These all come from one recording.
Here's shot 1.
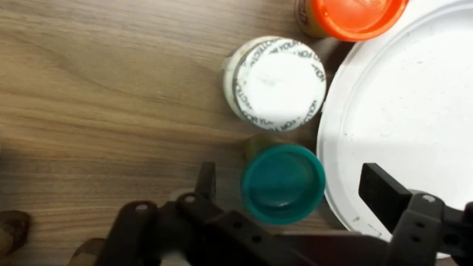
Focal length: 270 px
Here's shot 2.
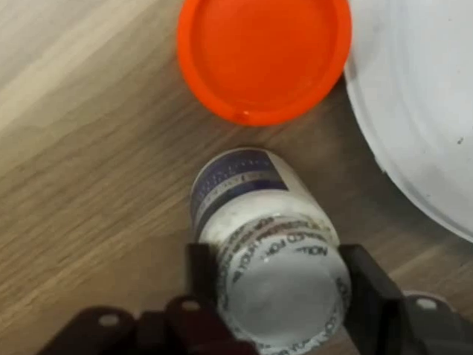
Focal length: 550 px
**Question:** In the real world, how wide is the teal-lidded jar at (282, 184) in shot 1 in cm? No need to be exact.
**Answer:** Somewhere near 5 centimeters.

